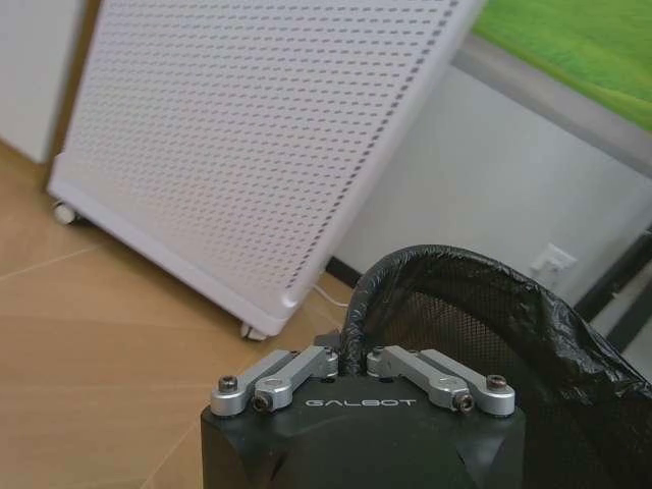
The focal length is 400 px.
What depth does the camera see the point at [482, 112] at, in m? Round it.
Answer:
~1.04 meters
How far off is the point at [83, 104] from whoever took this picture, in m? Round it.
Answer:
~0.75 meters
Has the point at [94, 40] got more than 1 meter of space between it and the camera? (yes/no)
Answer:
no
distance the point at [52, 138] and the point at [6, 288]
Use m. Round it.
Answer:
~0.34 meters
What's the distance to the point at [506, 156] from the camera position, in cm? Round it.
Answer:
~106 centimeters
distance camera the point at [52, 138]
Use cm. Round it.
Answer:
~82 centimeters
